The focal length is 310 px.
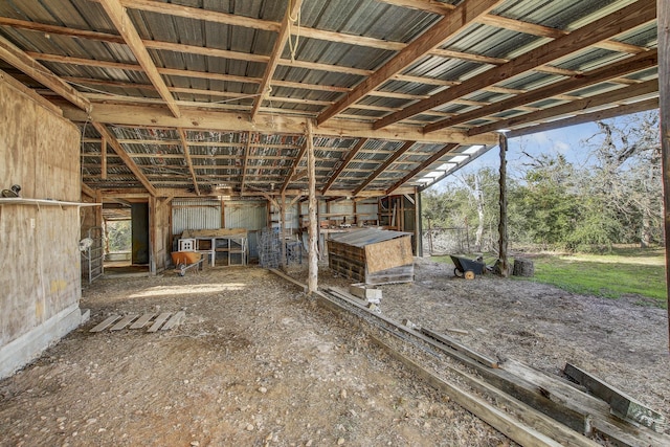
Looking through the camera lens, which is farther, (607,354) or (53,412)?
(607,354)

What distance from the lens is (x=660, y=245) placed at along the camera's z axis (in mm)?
11945

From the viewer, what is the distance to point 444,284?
8.13m

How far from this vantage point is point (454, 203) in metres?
18.7

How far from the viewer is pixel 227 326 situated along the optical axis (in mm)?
4949

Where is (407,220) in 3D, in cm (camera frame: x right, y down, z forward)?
(342, -15, 1445)

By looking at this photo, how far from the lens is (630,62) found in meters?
4.35

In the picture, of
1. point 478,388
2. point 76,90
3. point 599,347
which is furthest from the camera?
point 76,90

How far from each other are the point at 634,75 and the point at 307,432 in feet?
22.6

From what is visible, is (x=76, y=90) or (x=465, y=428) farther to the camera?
(x=76, y=90)

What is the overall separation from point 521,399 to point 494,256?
10.7 metres

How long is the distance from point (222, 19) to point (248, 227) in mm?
11258

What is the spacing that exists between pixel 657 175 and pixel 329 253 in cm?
1245

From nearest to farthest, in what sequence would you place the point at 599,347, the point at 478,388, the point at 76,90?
the point at 478,388
the point at 599,347
the point at 76,90

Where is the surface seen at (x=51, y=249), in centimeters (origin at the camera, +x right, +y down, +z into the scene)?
(-398, 37, 432)

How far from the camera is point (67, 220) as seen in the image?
4.82 meters

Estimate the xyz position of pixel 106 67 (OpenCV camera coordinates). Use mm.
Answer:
(-3151, -2149, 4234)

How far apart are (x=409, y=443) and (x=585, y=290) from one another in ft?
23.4

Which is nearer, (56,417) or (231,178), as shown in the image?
(56,417)

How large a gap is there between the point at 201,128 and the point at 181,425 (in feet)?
17.7

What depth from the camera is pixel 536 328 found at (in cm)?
491

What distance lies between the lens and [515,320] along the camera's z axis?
5.25m

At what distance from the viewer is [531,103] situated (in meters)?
5.79
